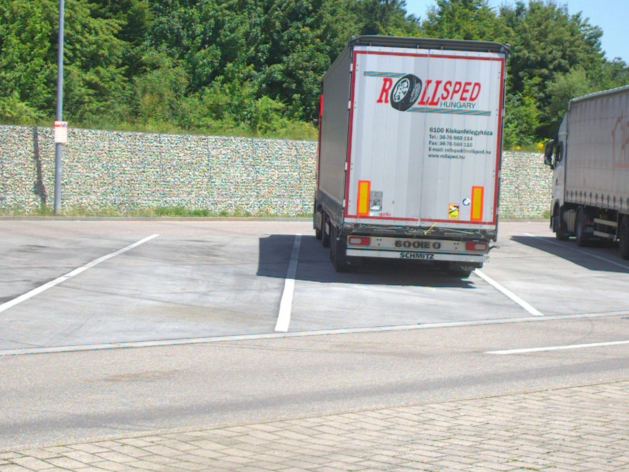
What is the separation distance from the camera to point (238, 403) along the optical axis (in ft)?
39.0

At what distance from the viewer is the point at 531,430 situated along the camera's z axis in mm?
10051

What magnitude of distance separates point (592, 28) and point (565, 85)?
4.50 metres

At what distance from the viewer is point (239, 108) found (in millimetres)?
57172

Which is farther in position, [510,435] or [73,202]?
[73,202]

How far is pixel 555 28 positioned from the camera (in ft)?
234

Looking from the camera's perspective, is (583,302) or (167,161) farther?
(167,161)

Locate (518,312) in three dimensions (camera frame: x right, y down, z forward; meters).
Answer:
(2.85, 1.06, 22.87)

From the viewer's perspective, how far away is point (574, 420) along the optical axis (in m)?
10.5

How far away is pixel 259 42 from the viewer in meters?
58.1

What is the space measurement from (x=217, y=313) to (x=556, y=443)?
11599 millimetres

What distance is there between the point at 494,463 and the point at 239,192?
147 ft

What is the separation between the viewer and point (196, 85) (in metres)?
55.9

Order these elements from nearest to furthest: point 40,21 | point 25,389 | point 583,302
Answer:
point 25,389
point 583,302
point 40,21

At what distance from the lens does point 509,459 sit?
9068mm

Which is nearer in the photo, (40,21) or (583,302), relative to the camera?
(583,302)

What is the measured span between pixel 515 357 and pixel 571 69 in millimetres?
56181

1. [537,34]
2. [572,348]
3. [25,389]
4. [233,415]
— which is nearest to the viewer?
[233,415]

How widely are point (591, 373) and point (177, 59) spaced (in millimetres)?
41181

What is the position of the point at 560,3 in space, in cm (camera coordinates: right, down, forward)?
(1129, -1058, 7499)

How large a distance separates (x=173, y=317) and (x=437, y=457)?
37.0 ft

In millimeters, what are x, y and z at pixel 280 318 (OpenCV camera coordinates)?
(-427, 1031, 20539)

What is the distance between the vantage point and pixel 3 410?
11338 millimetres
